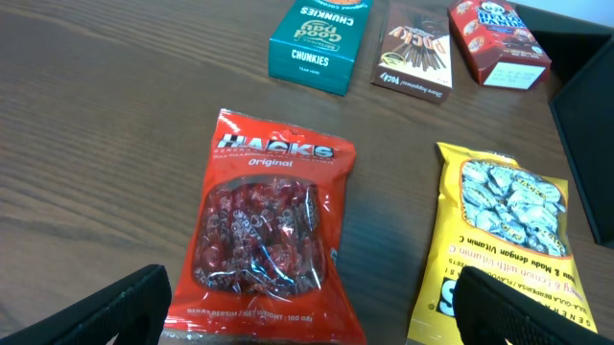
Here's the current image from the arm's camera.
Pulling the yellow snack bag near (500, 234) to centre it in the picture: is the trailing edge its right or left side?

Right.

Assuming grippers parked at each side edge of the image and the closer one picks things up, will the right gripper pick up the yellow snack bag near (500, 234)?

Yes.

